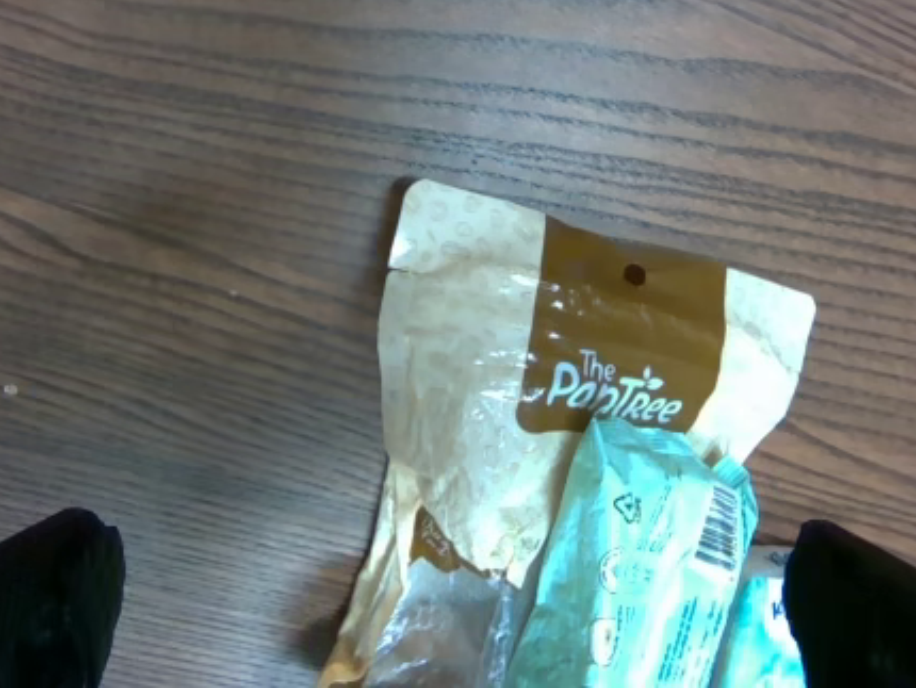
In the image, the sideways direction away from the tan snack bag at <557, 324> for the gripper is left.
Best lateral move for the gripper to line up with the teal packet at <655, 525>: right.
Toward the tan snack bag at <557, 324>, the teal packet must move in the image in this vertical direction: up.
